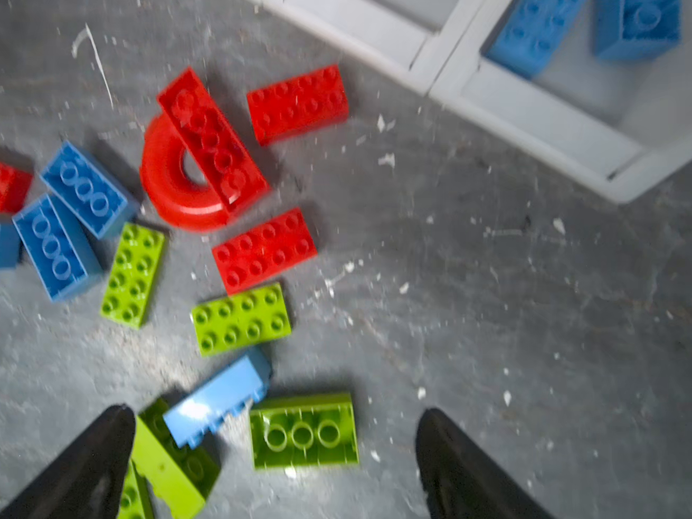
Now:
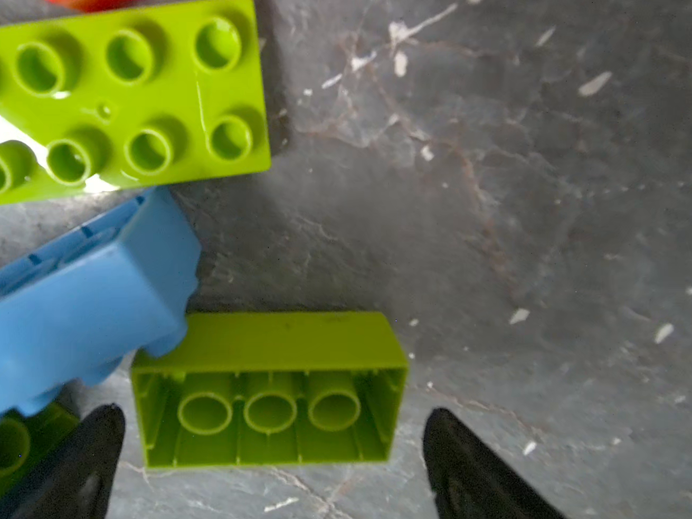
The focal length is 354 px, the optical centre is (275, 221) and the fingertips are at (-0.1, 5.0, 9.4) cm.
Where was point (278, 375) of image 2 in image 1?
[303, 414]
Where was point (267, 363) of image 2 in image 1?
[298, 407]
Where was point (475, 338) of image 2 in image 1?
[403, 407]
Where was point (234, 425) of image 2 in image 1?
[288, 444]
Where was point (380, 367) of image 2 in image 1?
[344, 407]
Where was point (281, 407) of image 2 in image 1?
[306, 433]
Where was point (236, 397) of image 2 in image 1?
[288, 428]
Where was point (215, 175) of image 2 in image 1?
[273, 337]
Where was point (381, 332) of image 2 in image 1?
[347, 398]
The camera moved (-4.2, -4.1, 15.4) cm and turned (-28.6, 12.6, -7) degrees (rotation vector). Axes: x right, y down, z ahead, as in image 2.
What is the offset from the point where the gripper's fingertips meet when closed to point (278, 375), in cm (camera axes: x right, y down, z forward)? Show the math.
Same point in image 1: (303, 414)
Lens distortion: small, but non-square pixels can throw off triangulation
Estimated depth ≈ 8.8 cm
Right of the camera ≈ 0.1 cm
Down from the camera ≈ 3.6 cm
Offset = (right, down, depth) − fingertips = (0.1, 3.6, 8.8) − (-0.1, 5.0, 9.4) = (0.2, -1.4, -0.6) cm
Is that point where the fingertips would close? maybe
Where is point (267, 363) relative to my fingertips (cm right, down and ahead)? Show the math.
Same point in image 1: (298, 407)
Lens distortion: small, but non-square pixels can throw off triangulation
Estimated depth ≈ 8.3 cm
Right of the camera ≈ -0.2 cm
Down from the camera ≈ 3.1 cm
Offset = (right, down, depth) − fingertips = (-0.2, 3.1, 8.3) − (-0.1, 5.0, 9.4) = (-0.1, -1.9, -1.1) cm
Is that point where the fingertips would close? no
